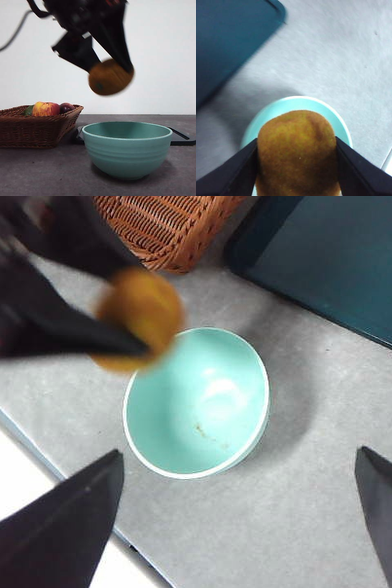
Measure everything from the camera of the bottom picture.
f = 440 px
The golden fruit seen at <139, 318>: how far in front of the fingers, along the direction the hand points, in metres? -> 0.119
